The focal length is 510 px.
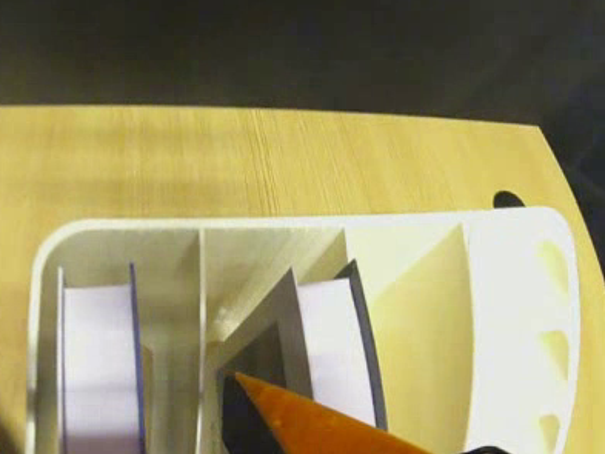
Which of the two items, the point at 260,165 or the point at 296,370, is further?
the point at 260,165

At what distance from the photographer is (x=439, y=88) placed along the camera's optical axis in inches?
21.64

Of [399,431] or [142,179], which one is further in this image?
[142,179]

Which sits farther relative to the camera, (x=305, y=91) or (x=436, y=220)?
(x=305, y=91)

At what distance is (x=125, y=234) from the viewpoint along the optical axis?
0.830 ft

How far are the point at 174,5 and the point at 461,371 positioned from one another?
0.36m

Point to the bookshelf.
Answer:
[522,310]

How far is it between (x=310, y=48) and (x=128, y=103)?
211 millimetres

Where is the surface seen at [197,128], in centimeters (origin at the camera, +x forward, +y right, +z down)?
(52.4, -11.1, -12.1)

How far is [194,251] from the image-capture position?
0.898 feet

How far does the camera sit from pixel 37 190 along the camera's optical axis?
1.426 feet

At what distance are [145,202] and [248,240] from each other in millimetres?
227

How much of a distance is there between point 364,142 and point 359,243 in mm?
295

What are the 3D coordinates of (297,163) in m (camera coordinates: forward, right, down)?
(0.538, -0.004, -0.076)

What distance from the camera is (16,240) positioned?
1.321ft

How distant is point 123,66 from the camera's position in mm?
428

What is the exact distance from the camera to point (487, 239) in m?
0.32

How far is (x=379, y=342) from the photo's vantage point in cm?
39.5
